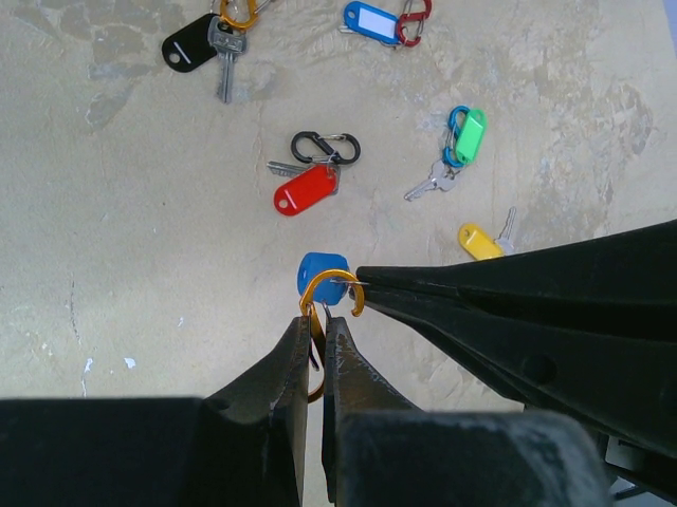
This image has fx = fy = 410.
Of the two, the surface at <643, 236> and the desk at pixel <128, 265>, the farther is the desk at pixel <128, 265>.
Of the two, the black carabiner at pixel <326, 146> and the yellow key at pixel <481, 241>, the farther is the yellow key.
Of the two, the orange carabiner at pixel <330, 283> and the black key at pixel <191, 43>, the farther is the black key.
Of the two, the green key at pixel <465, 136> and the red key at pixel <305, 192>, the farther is the green key.
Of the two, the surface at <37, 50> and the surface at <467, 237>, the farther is the surface at <467, 237>.
